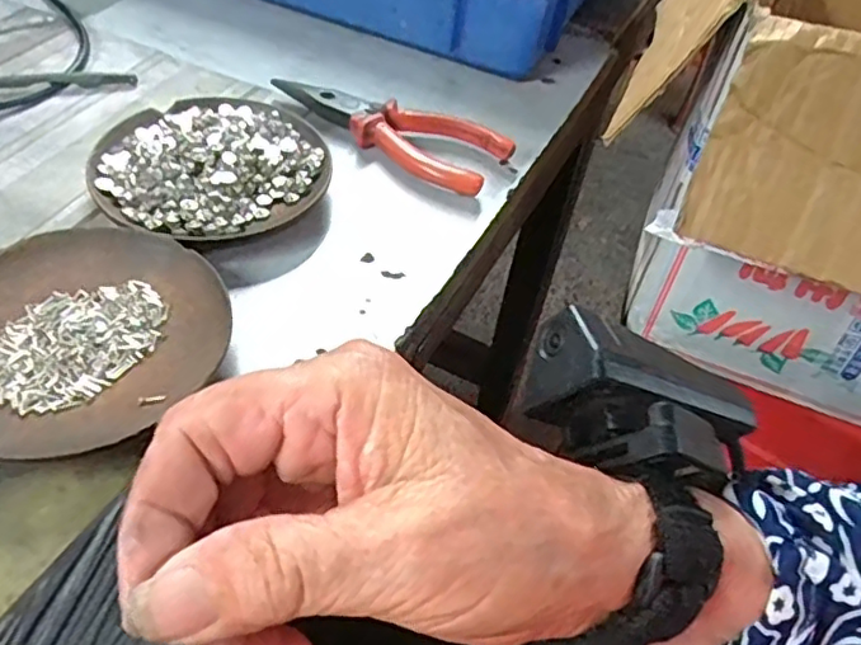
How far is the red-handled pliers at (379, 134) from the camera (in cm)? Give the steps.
Opposite edges: (270, 81), (505, 165)
Real span across the view ≈ 14.3 cm
Apparent span = √((505 − 270)² + (165 − 81)²) = 250 px
Focal length ≈ 710 px
Distance from the camera = focal length × real span ÷ apparent span = 710 × 14.3 ÷ 250 = 40.6 cm
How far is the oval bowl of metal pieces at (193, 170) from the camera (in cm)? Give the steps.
Opposite edges: (85, 168), (332, 168)
Real span across the view ≈ 12.4 cm
Apparent span = 332 − 85 = 247 px
Distance from the camera = focal length × real span ÷ apparent span = 710 × 12.4 ÷ 247 = 35.6 cm
